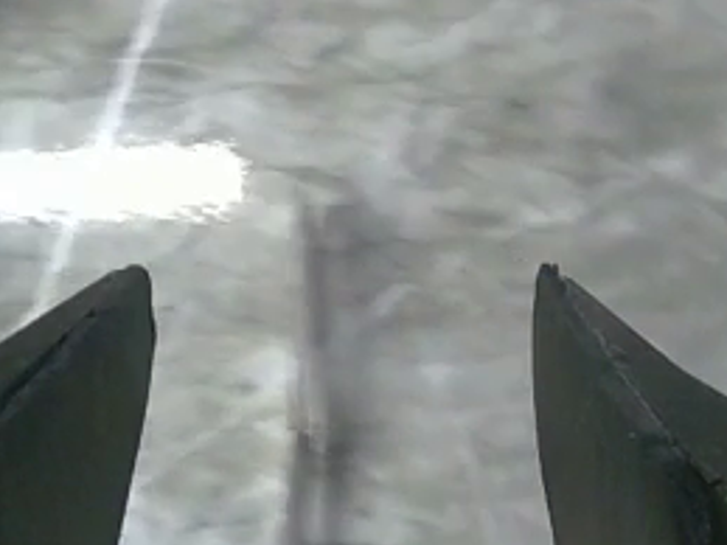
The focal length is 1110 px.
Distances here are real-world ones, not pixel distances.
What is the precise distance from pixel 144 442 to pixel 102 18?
4.22 inches

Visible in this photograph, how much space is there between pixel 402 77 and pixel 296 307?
63 mm

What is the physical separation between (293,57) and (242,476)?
0.340 ft

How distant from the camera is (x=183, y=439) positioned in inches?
10.85

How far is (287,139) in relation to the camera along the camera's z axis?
27.4 cm

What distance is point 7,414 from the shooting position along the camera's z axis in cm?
9.9

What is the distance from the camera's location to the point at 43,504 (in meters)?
0.108

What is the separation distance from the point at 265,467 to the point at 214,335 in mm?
34

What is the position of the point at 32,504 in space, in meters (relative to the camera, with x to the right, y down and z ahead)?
(-0.031, 0.021, 0.105)

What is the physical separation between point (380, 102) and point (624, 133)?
0.198 ft

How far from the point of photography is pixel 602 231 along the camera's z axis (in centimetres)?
26.7

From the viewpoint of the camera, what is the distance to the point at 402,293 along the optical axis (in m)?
0.271

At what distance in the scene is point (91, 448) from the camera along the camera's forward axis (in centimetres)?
12.5

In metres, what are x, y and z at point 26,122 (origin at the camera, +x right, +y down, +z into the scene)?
(-0.086, -0.038, 0.280)

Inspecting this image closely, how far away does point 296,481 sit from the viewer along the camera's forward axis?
0.273 m

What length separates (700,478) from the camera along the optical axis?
82mm

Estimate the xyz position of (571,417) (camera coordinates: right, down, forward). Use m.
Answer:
(0.022, 0.015, 0.120)

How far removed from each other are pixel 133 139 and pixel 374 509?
0.358 ft
